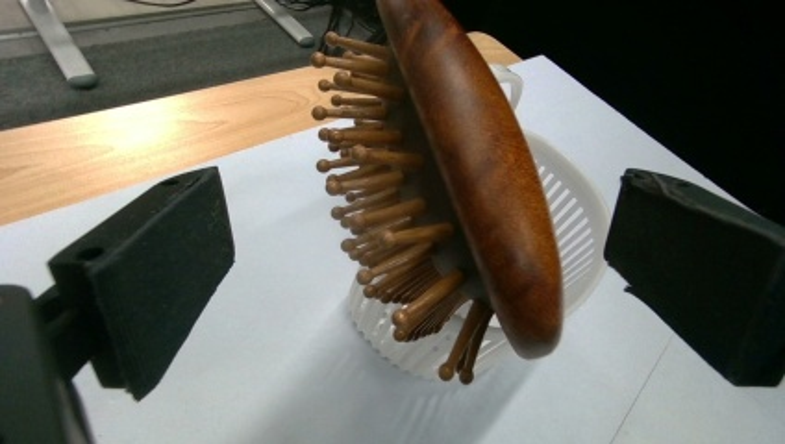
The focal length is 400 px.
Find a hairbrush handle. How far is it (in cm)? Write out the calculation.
Pixel: (460, 100)
Opposite edges: (447, 183), (528, 151)
Apparent span = sqrt((528 - 447)^2 + (183 - 151)^2) = 87 px
True span ≈ 1.4 cm
Distance from the camera = focal length * true span / apparent span = 400 * 1.4 / 87 = 6.4 cm
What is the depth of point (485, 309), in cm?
7.6
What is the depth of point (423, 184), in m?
0.066
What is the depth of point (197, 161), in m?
0.305
